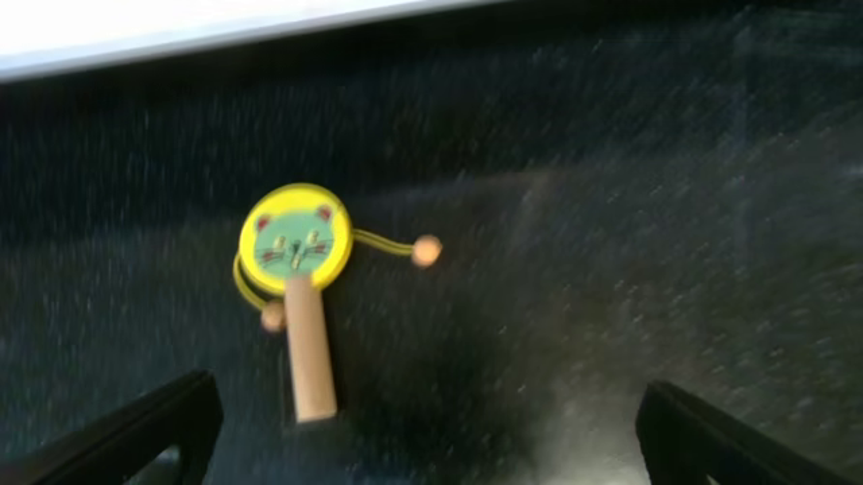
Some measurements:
Question: Tell me how much farther the gripper must advance to line up with the small rattle drum @ [300, 270]. [cm] Round it.
Answer: 9cm.

Question: left or right to line up w/ the small rattle drum @ [300, 270]?
Answer: Left.

